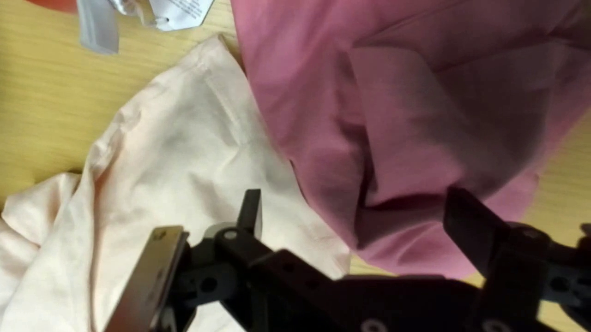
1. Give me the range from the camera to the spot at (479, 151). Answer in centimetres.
Around 16.6 centimetres
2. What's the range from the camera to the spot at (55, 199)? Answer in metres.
Around 0.201 metres
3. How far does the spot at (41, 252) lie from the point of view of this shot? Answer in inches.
Around 7.5 inches
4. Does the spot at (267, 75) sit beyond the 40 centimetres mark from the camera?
No
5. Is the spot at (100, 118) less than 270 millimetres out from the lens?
Yes
